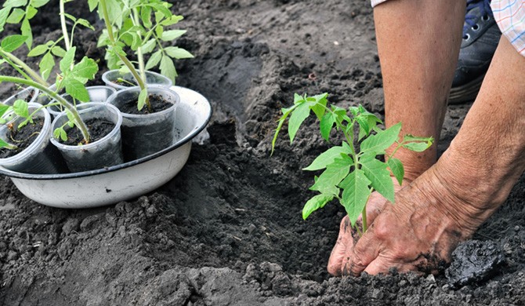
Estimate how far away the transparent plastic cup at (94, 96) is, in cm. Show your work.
Opposite edges: (48, 108), (114, 88)
Real span ≈ 30.2 cm
Span in pixels = √((114 - 48)² + (108 - 88)²) = 69 px
Focal length ≈ 620 px
Distance = focal length × real span / span in pixels = 620 × 30.2 / 69 = 271.4 cm
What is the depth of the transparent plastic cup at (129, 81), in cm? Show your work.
Opposite edges: (102, 79), (171, 80)
Real span ≈ 31.1 cm
Span in pixels = √((171 - 102)² + (80 - 79)²) = 69 px
Distance = focal length × real span / span in pixels = 620 × 31.1 / 69 = 279.4 cm
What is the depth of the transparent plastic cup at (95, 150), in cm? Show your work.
Opposite edges: (49, 139), (121, 139)
Real span ≈ 26.9 cm
Span in pixels = 121 - 49 = 72 px
Distance = focal length × real span / span in pixels = 620 × 26.9 / 72 = 231.6 cm
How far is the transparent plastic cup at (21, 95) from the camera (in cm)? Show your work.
Opposite edges: (3, 100), (37, 96)
Real span ≈ 14.7 cm
Span in pixels = √((37 - 3)² + (100 - 96)²) = 34 px
Distance = focal length × real span / span in pixels = 620 × 14.7 / 34 = 268.1 cm
